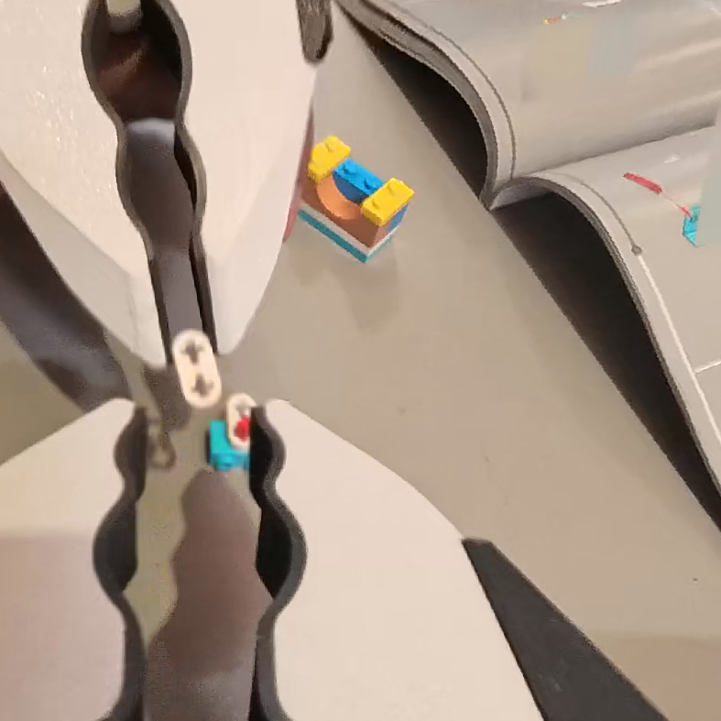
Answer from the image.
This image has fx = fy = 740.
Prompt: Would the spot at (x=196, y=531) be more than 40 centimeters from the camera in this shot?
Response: no

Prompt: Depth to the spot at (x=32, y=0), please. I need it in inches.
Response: approximately 5.2 inches

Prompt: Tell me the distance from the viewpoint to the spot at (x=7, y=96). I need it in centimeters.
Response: approximately 12.9 centimeters

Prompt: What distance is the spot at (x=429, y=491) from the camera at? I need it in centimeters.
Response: approximately 20.6 centimeters

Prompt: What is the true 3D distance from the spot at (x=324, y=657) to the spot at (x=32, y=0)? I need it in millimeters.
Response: approximately 124 millimeters

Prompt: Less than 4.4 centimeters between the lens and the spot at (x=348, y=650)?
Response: no

